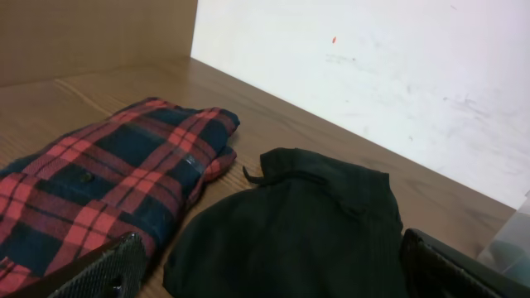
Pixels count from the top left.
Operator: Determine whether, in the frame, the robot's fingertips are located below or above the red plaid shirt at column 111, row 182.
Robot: below
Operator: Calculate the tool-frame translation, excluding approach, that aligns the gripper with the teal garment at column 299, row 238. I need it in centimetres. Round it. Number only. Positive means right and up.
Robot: [3, -11]
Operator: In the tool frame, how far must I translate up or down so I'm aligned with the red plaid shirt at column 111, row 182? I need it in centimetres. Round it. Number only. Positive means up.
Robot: -6
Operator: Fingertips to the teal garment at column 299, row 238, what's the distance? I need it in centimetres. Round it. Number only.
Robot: 17
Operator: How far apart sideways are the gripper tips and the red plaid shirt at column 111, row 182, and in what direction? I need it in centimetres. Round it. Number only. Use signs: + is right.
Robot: -14
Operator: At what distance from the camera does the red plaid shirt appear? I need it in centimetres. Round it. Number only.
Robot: 24
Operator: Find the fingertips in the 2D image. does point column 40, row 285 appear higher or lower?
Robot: lower
